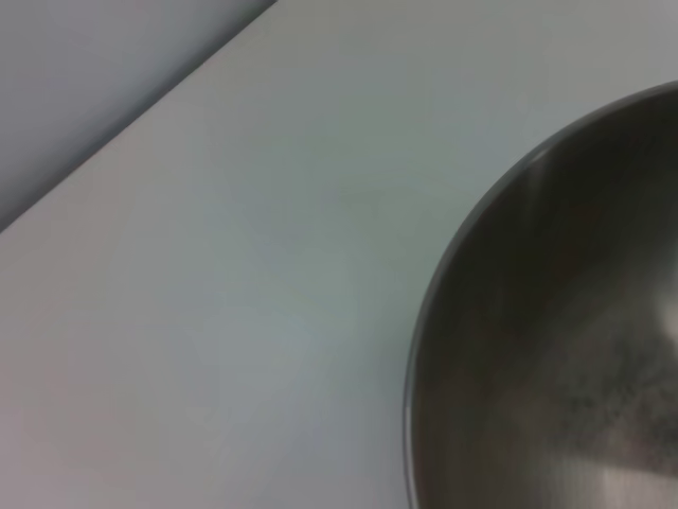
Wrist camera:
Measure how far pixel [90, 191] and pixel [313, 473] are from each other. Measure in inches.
Around 7.1 inches.
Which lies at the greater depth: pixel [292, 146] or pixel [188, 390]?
Pixel [292, 146], it's more distant.
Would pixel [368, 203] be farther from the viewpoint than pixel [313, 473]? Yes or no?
Yes
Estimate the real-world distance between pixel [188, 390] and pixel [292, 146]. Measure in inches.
They're about 5.2 inches apart.
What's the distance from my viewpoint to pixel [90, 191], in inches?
Around 12.8 inches.
